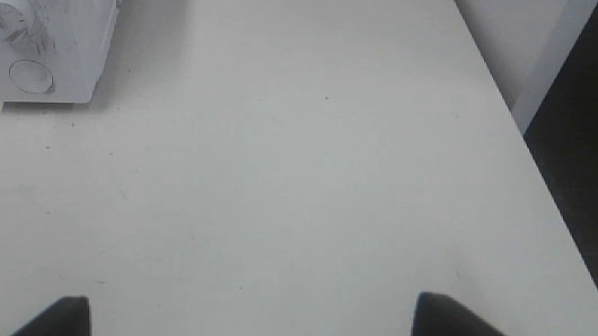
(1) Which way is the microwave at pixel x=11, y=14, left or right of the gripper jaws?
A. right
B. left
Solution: B
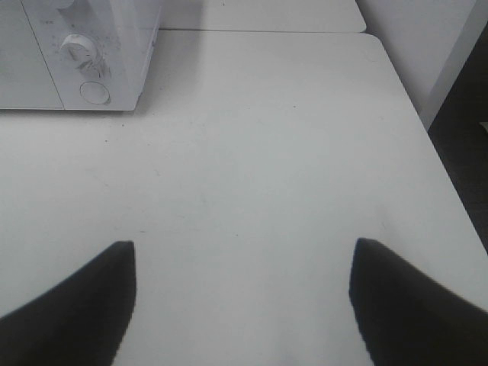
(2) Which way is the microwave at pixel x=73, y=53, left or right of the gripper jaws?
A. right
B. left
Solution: B
